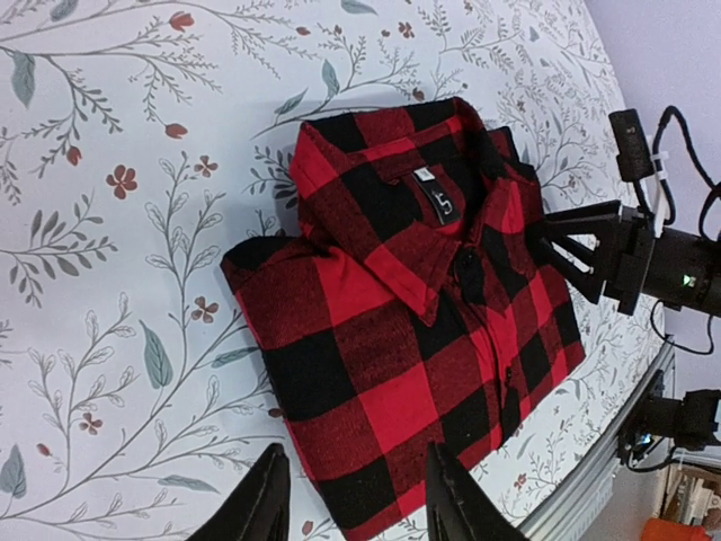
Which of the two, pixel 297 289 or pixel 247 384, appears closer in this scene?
pixel 297 289

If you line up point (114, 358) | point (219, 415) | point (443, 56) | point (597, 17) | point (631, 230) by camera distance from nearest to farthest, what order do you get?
1. point (114, 358)
2. point (219, 415)
3. point (631, 230)
4. point (443, 56)
5. point (597, 17)

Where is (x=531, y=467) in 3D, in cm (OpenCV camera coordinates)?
(17.1, 19.8, 31.5)

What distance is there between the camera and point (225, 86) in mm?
196

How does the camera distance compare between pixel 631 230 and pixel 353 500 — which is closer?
pixel 353 500

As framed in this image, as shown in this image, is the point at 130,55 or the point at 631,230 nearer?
the point at 130,55

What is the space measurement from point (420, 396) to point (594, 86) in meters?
0.518

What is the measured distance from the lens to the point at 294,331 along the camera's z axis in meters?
0.165

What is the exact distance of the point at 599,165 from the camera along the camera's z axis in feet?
1.368

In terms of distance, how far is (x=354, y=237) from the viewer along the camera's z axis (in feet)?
0.581

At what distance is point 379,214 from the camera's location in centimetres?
18.4

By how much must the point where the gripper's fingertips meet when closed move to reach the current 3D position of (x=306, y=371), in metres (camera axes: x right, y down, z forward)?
(-0.023, -0.004, 0.073)

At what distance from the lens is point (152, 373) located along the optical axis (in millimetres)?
170

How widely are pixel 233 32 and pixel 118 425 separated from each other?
23.3 cm

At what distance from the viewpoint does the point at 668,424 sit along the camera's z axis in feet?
1.347

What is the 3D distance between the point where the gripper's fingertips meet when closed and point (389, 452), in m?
0.102

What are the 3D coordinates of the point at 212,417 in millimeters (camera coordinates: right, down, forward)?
(-76, 80, 183)

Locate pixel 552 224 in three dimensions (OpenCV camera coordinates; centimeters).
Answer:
(15.3, -3.2, 27.4)

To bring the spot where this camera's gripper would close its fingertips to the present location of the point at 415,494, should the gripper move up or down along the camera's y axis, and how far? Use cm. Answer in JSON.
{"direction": "down", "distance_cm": 8.1}

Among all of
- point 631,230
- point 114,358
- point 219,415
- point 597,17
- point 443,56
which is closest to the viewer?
point 114,358

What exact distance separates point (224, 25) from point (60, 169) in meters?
0.129

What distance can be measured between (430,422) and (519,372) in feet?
0.296

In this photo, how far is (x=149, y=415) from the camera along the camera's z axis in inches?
6.55

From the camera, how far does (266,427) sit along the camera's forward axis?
0.646 feet

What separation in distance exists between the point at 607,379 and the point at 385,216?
407 millimetres

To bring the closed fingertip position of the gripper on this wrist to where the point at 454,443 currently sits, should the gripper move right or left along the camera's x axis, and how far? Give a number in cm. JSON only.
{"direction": "right", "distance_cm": 5.8}

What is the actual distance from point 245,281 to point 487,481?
270 mm
